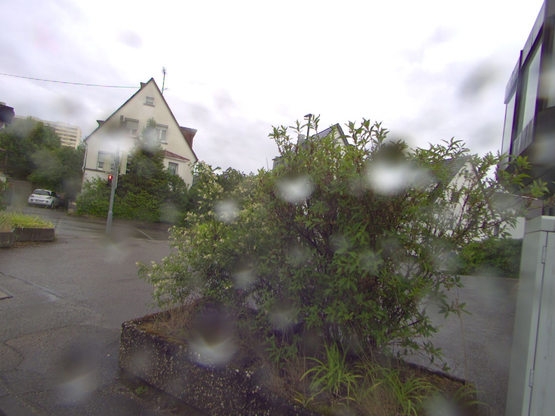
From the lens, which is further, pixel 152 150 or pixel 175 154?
pixel 175 154

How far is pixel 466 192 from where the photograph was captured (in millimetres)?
2274

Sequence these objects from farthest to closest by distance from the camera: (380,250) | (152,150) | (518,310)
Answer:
(152,150)
(518,310)
(380,250)

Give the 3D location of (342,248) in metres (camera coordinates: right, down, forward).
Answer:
(0.40, 0.24, 2.14)

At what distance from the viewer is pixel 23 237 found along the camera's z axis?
769 centimetres

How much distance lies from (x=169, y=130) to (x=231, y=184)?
13145 millimetres

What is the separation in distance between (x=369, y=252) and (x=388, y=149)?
24.8 inches

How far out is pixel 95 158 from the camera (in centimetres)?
2555

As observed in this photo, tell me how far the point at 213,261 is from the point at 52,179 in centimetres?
2577

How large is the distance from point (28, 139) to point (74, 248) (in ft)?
117

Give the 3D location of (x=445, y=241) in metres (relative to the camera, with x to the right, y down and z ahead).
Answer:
(1.16, 0.23, 2.45)

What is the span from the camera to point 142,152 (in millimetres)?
24506

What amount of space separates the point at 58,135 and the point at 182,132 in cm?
2034

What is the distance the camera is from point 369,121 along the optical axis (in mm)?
2186

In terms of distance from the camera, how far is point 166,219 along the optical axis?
24.3 meters

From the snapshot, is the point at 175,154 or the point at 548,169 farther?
the point at 175,154

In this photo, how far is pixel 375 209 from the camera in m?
2.04

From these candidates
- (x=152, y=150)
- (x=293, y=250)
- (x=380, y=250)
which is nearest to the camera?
(x=380, y=250)

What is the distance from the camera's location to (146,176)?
24170mm

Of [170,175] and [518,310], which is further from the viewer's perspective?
[170,175]

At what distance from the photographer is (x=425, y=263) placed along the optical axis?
7.35 ft

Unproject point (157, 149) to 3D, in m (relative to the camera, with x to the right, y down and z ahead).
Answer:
(-8.95, -4.18, 25.11)

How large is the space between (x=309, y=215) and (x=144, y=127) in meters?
27.1
